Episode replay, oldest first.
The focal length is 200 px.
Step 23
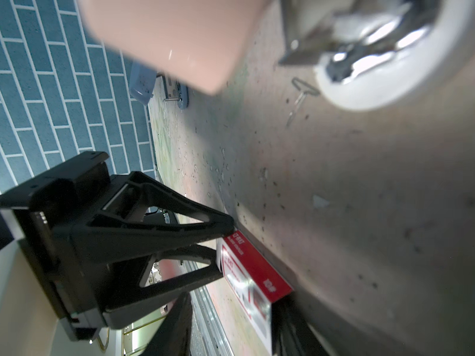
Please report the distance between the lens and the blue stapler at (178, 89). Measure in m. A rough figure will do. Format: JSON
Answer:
{"estimate_m": 0.18}
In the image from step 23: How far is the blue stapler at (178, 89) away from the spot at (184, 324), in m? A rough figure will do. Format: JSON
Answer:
{"estimate_m": 0.17}
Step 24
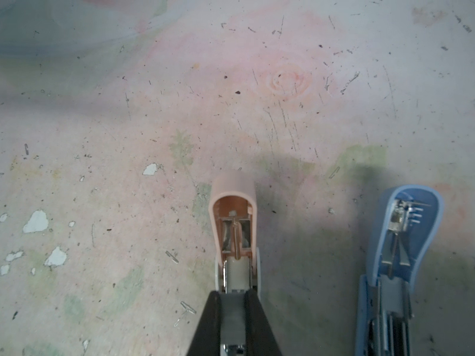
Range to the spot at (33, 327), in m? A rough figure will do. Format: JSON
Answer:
{"estimate_m": 0.13}
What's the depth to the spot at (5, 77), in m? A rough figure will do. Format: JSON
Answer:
{"estimate_m": 0.21}
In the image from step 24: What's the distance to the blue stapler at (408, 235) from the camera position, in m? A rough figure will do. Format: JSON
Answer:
{"estimate_m": 0.12}
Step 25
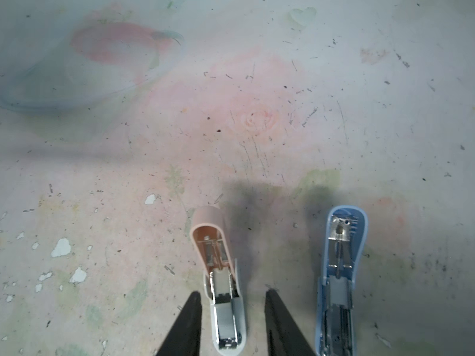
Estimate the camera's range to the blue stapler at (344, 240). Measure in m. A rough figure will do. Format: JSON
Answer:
{"estimate_m": 0.16}
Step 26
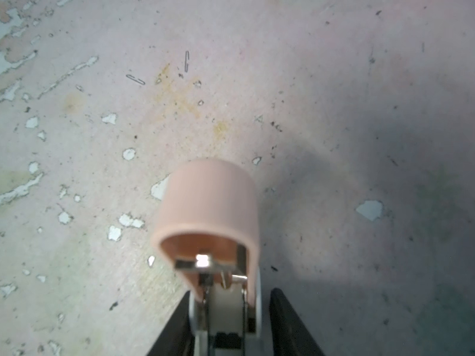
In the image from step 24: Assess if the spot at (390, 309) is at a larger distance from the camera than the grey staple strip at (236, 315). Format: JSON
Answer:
{"estimate": true}
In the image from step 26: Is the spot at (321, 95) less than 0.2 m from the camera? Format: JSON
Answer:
{"estimate": true}
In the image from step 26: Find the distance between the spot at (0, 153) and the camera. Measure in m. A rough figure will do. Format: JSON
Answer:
{"estimate_m": 0.11}
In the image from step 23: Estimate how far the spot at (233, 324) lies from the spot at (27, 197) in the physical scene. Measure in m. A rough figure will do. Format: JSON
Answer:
{"estimate_m": 0.16}
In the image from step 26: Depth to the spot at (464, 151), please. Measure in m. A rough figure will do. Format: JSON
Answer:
{"estimate_m": 0.10}
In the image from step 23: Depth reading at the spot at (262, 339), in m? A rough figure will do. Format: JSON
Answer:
{"estimate_m": 0.09}
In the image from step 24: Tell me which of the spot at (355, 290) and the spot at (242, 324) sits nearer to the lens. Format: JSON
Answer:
{"estimate": "spot at (242, 324)"}
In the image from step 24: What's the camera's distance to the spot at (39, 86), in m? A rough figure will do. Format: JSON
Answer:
{"estimate_m": 0.20}
